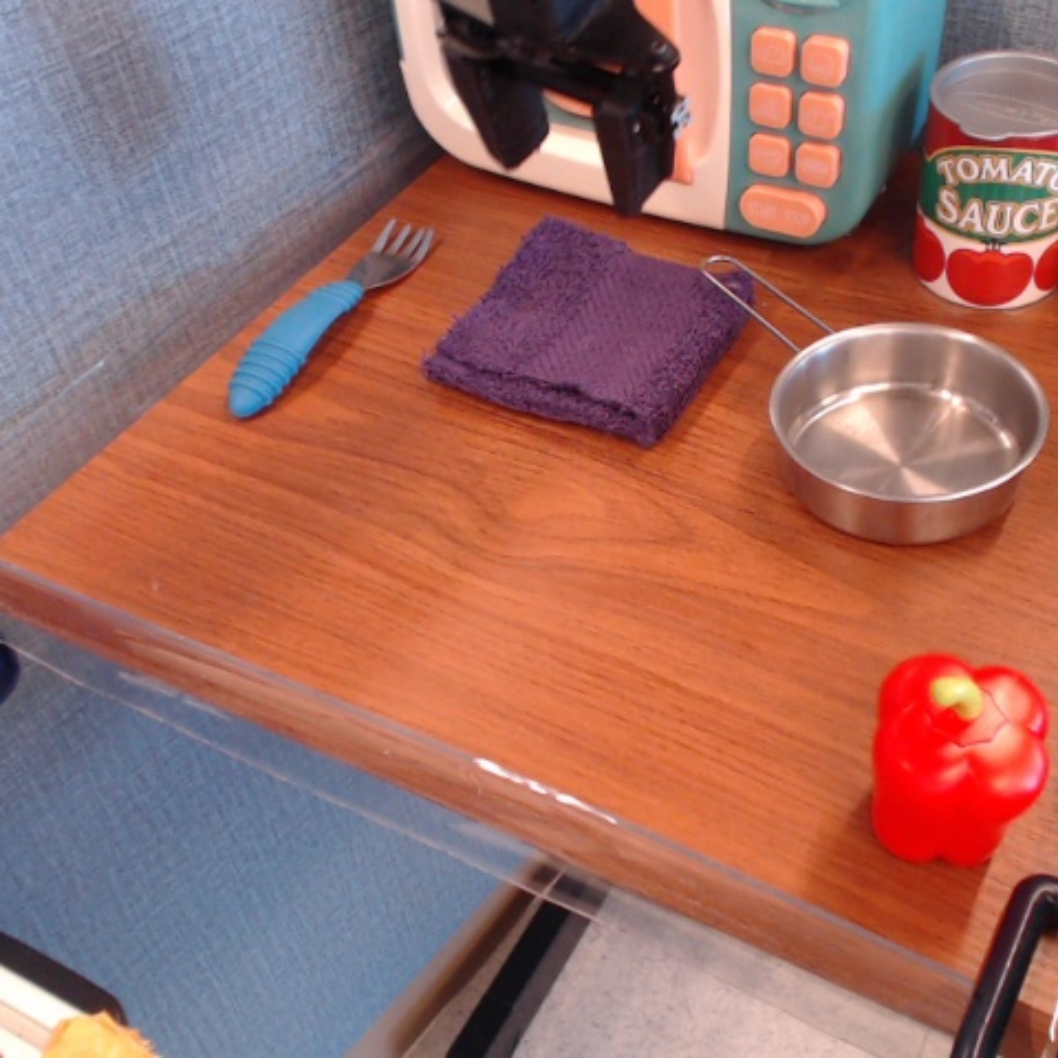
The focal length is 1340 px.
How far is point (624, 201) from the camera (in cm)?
46.5
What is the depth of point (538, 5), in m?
0.41
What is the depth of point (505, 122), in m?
0.48
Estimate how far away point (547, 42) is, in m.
0.43
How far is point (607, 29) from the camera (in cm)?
42.8
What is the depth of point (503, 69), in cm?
46.3
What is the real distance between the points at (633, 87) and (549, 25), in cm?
3.2
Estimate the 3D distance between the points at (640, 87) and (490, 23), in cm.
5.6
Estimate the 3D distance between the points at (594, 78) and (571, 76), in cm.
0.8
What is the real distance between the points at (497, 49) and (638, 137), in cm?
6.5
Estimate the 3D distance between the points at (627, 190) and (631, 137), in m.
0.03
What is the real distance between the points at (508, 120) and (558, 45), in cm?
6.3
